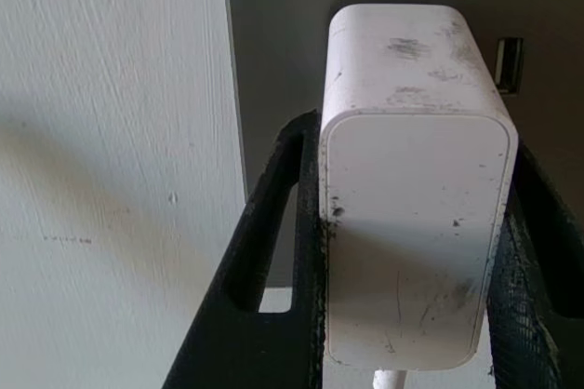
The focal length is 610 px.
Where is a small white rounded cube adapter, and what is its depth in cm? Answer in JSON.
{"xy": [416, 189], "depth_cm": 9.6}
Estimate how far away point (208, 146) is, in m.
0.15
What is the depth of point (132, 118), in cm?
14.7
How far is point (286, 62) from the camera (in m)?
0.13
